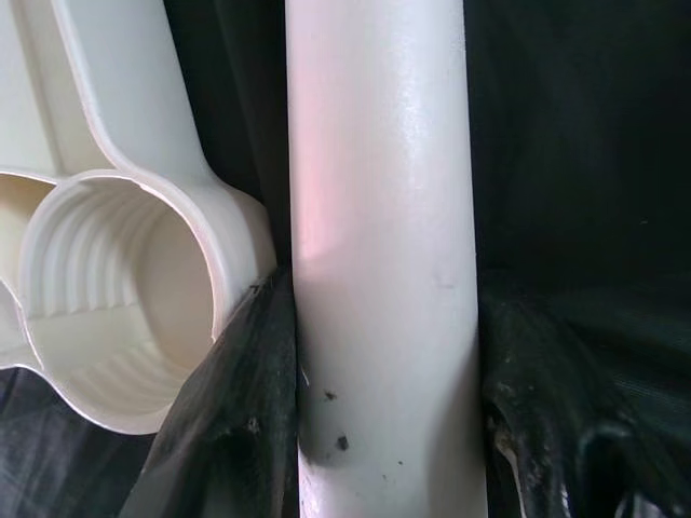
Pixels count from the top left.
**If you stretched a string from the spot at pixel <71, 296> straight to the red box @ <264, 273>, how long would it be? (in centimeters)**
I don't see a red box.

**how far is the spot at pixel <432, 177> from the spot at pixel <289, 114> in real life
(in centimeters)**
Approximately 3.1 cm.

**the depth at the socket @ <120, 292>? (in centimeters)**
Its depth is about 11.6 cm.

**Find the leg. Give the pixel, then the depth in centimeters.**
<383, 260>, 7.3 cm

